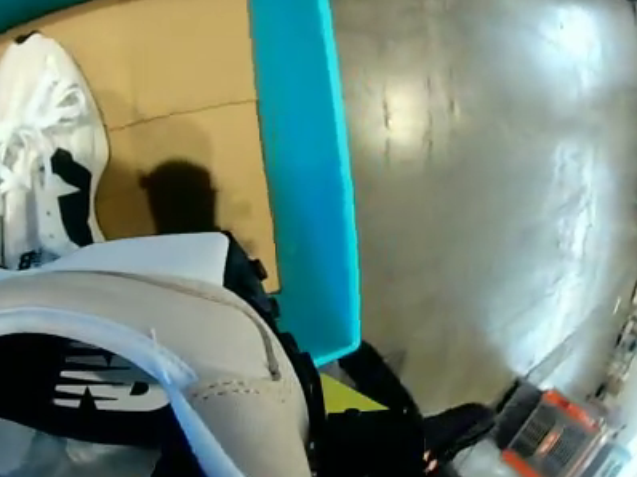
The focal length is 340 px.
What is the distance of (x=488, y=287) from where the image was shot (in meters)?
1.920

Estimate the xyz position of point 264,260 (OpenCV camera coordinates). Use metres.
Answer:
(-0.058, 0.024, 0.365)

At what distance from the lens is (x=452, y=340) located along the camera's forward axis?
1878 mm

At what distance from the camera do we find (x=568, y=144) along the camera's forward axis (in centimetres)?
207.6

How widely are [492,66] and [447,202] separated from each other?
0.842m

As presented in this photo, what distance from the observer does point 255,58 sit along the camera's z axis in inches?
11.68

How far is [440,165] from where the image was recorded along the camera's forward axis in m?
1.477

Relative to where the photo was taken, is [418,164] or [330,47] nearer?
[330,47]

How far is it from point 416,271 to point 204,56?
4.759ft

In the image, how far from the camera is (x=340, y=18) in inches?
42.81

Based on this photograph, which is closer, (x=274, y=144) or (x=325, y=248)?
(x=325, y=248)

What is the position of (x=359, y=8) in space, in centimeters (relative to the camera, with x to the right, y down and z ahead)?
(17.8, -91.3, 110.9)

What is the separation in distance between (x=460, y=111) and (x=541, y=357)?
2.849 meters

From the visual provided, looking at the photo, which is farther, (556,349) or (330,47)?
(556,349)

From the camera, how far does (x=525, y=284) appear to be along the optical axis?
216.8 centimetres

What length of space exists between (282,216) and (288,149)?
73 millimetres

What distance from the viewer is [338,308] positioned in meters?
0.279
